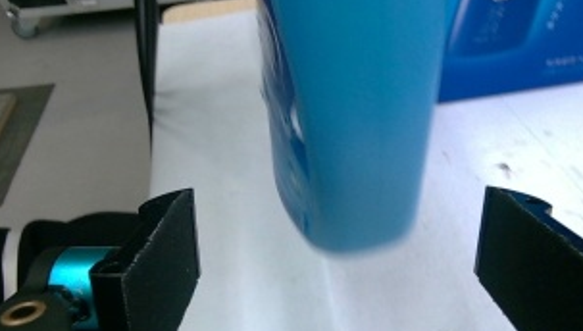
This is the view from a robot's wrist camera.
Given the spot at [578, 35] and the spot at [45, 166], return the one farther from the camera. The spot at [45, 166].
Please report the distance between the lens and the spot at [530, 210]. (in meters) 0.09 meters.
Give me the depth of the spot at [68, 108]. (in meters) 1.58 meters.
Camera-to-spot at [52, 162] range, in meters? 1.37 meters.
